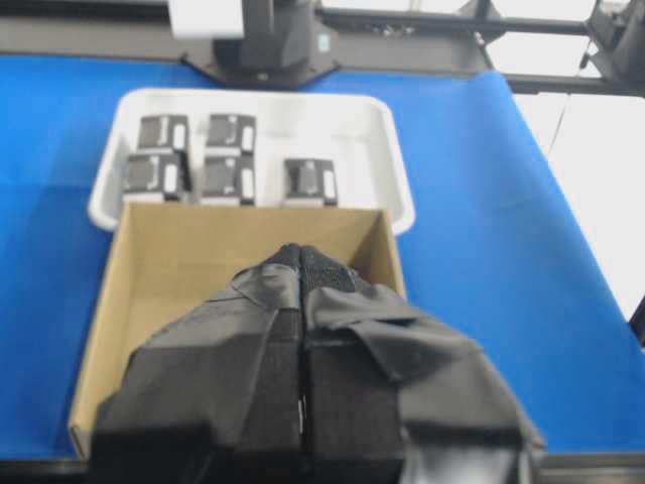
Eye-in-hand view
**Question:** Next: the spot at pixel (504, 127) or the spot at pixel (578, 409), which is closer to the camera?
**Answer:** spot at pixel (578, 409)

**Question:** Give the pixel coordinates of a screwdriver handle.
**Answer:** no screwdriver handle in this image

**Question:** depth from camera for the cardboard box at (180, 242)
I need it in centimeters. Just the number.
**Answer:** 57.4

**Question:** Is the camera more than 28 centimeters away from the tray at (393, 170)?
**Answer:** yes

